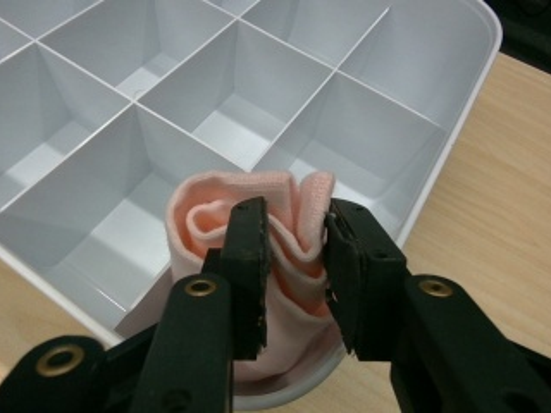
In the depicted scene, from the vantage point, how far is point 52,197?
14.9 cm

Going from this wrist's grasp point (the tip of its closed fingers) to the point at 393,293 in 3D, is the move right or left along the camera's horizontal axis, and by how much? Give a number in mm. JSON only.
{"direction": "right", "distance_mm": 17}

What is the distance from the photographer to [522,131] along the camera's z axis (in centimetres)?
27.5

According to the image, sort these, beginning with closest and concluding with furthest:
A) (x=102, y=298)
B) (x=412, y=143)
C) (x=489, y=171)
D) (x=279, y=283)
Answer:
(x=279, y=283) → (x=102, y=298) → (x=412, y=143) → (x=489, y=171)

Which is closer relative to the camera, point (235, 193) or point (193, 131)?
point (235, 193)

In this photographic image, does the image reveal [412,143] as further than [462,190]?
No

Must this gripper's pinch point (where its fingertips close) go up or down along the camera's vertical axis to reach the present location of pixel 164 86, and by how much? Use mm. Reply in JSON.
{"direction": "up", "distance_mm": 64}

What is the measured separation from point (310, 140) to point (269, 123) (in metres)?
0.031

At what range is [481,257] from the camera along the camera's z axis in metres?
0.217

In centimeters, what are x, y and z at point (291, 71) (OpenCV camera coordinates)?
(0.9, -7.6, 20.9)

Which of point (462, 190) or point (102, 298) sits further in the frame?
point (462, 190)

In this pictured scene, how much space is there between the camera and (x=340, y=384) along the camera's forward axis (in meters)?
0.172

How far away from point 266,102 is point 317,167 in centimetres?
5.4

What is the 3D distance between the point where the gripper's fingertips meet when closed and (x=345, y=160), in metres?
0.128

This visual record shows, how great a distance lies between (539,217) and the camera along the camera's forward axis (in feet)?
0.779

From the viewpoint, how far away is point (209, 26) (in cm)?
22.1

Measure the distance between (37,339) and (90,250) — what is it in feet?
0.149

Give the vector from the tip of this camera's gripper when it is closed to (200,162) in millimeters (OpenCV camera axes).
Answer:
(-40, -27, 58)

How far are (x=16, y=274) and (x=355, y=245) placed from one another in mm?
174

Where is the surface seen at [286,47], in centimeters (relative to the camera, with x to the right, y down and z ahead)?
(0.6, -8.5, 20.0)

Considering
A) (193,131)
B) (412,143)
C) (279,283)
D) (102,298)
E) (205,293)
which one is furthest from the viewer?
(193,131)

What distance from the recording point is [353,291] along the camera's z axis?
75mm

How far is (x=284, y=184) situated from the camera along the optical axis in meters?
0.092

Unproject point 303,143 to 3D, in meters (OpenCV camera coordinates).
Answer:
(0.016, -0.036, 0.218)

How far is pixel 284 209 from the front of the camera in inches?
3.71

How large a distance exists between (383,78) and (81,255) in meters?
0.221

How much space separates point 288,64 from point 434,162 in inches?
4.11
